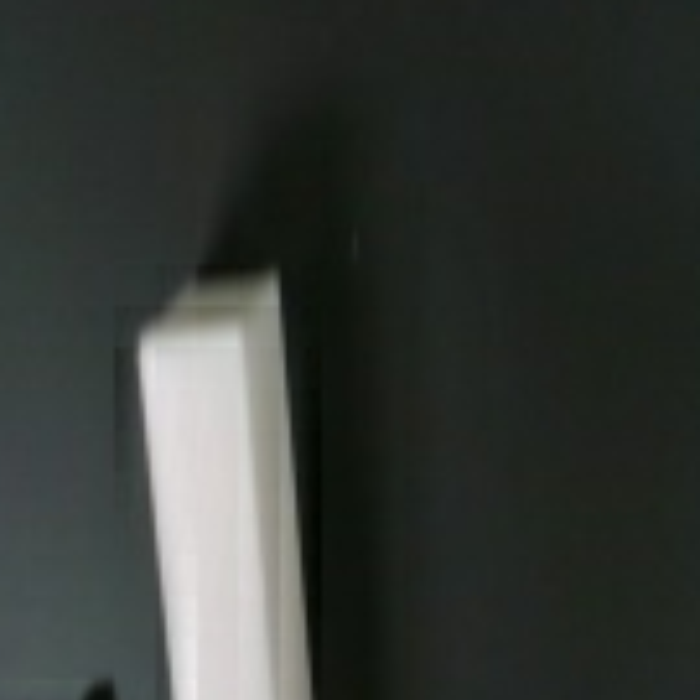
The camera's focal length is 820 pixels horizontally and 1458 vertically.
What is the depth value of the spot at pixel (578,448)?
~7.4 in
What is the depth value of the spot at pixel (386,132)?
~7.3 in
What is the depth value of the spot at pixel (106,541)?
~8.2 in
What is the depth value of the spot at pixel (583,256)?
~7.2 in
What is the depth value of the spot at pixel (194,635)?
~7.0 in
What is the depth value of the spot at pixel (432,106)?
~7.2 in
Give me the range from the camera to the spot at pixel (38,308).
~8.0 in
